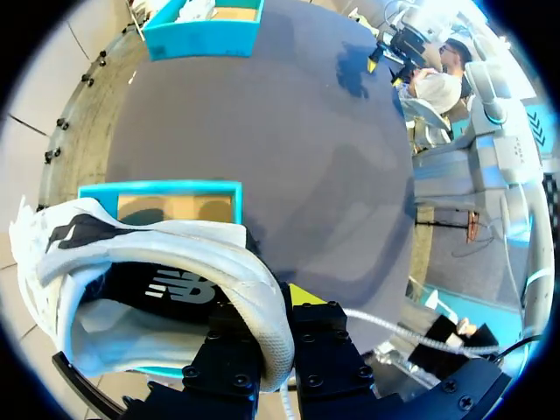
**Question:** Taking 0.3 m as the threshold, is the surface at (268, 136) beyond it from the camera? Yes or no?
**Answer:** yes

**Question:** what depth is the surface at (378, 129) at
In meters, please.
**Answer:** about 0.514 m

**Question:** Along the viewing direction, how far away is the surface at (396, 260) (meters)?
**Answer:** about 0.546 m

**Question:** At what distance from the camera does the surface at (246, 161) appear (meters)?
**Answer:** about 0.394 m

**Question:** Please tell me the depth of the surface at (142, 103) as seen from the camera. In meters, please.
**Answer:** about 0.309 m

**Question:** Please tell me the depth of the surface at (208, 214) as seen from the camera. In meters, please.
**Answer:** about 0.368 m

